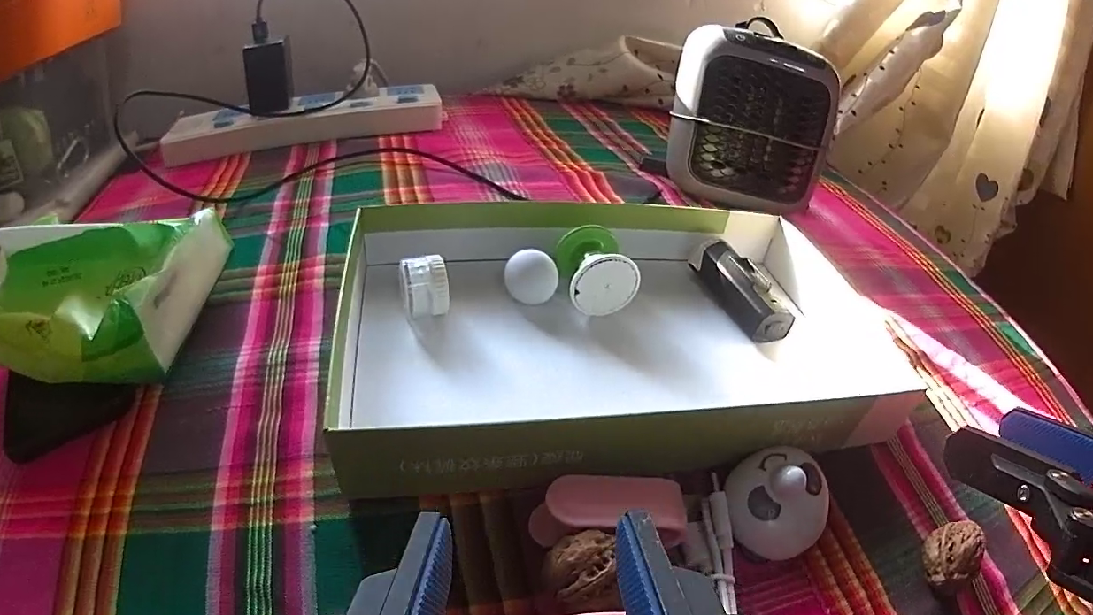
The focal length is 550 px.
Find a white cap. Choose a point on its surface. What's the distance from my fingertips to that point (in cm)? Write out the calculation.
Where the fingertips would meet: pixel (530, 530), depth ≈ 13.1 cm
White cap: pixel (421, 274), depth ≈ 22.5 cm
Forward = object depth − fingertip depth = 22.5 − 13.1 = 9.4 cm
Right of the fingertips ≈ -4.6 cm
Down from the fingertips ≈ -8.3 cm
Straight-line distance = √(forward² + right² + down²) = √(9.4² + (-4.6)² + (-8.3)²) = 13.4 cm
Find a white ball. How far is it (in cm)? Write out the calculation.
Location: (529, 274)
Edge pixels: (531, 248), (531, 304)
Size in the image = 304 − 248 = 56 px
Actual size ≈ 2.6 cm
Distance = focal length × actual size ÷ size in the image = 550 × 2.6 ÷ 56 = 25.5 cm
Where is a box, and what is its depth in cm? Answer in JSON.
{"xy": [495, 395], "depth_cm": 21.5}
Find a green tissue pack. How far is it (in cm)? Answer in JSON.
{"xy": [87, 303], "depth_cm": 17.2}
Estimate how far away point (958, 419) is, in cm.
23.7
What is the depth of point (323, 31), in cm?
46.7
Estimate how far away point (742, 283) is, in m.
0.26
